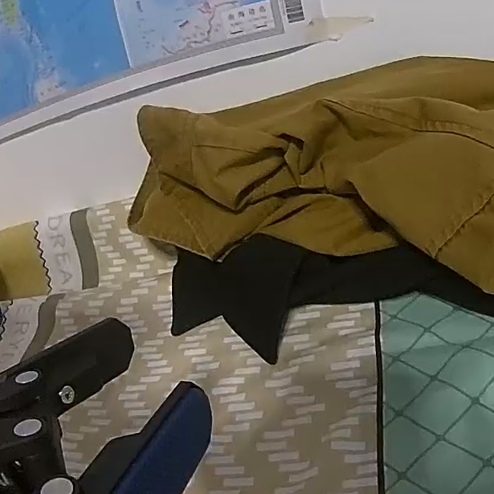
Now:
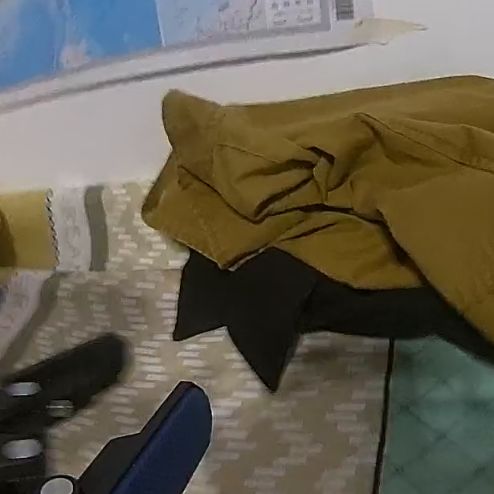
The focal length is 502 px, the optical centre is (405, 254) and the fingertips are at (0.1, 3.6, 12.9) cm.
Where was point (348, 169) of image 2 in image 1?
[317, 152]
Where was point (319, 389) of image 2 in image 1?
[315, 354]
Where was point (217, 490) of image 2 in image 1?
[232, 458]
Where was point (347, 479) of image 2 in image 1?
[352, 429]
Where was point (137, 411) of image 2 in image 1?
[145, 402]
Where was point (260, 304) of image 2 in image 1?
[250, 288]
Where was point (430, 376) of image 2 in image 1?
[417, 328]
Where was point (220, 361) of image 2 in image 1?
[220, 346]
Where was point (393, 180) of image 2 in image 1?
[359, 154]
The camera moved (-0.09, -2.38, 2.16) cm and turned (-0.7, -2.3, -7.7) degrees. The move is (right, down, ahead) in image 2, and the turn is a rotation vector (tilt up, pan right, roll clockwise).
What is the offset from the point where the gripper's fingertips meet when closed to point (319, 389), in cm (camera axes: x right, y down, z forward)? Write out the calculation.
Match in image 1: (315, 354)
Lens distortion: small
Without the rotation = (315, 354) rotated by (0.7, 2.3, 7.7) degrees = (324, 336)
Disparity in y = 336 − 389 = -53 px
Pixels from centre = 336 − 254 = 82 px
Depth = (focal length × move down − pixels from centre × move ahead) / disparity = (502 × (-2.38) − 82 × 2.16) / (-53) = (-1194.76 − 177.12) / (-53) = -1371.88 / (-53) = 25.9 cm
Right of the camera ≈ -4.6 cm
Down from the camera ≈ 7.2 cm
Offset = (right, down, depth) − fingertips = (-4.6, 7.2, 25.9) − (0.1, 3.6, 12.9) = (-4.7, 3.6, 13.0) cm
Between the fingers? no
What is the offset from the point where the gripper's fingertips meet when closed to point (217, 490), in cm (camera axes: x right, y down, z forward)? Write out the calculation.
Match in image 1: (232, 458)
Lens distortion: too large to triangulate
Estimated depth ≈ 19.4 cm
Right of the camera ≈ -8.4 cm
Down from the camera ≈ 10.5 cm
Offset = (right, down, depth) − fingertips = (-8.4, 10.5, 19.4) − (0.1, 3.6, 12.9) = (-8.5, 6.9, 6.5) cm
Between the fingers? no
